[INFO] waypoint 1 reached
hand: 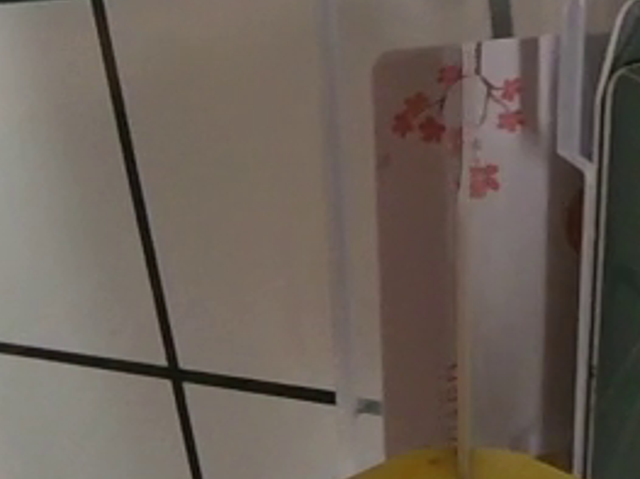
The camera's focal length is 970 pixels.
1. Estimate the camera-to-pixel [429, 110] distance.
12.6 cm
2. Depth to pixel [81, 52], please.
23.6 cm
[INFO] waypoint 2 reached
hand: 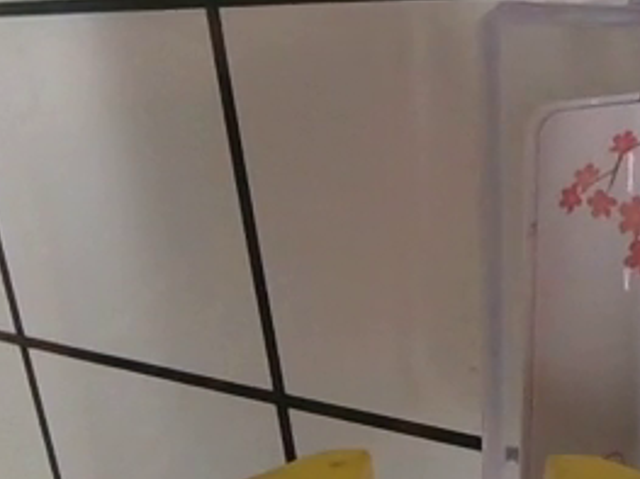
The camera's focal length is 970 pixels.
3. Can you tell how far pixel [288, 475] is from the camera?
8.8 cm
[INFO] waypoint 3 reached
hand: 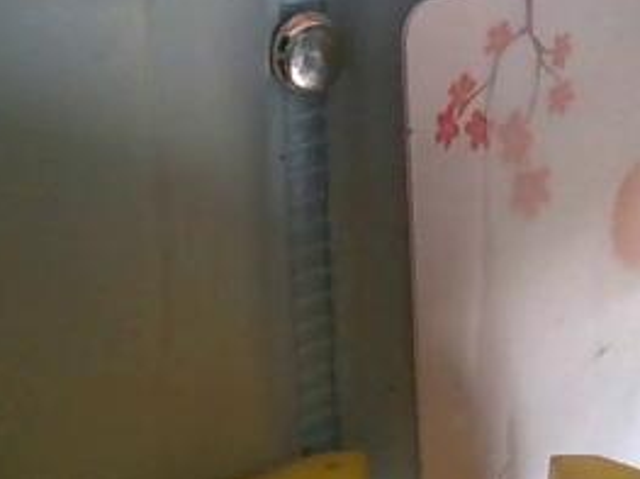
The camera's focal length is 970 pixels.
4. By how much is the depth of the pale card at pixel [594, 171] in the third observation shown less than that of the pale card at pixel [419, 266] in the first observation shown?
3.2 cm
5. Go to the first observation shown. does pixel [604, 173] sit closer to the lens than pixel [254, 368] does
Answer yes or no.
Yes
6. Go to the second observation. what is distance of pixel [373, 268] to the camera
21.3 cm
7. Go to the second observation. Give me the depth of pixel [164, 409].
27.8 cm
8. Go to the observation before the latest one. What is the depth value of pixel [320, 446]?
24.5 cm
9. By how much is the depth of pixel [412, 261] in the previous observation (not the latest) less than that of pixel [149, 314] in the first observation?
5.1 cm
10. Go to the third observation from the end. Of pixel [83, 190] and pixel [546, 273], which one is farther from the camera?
Pixel [83, 190]
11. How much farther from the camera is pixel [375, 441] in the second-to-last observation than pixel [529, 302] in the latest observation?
13.4 cm
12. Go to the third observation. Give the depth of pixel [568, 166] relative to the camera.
9.7 cm
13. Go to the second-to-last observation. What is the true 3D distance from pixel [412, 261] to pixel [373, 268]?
1.1 cm
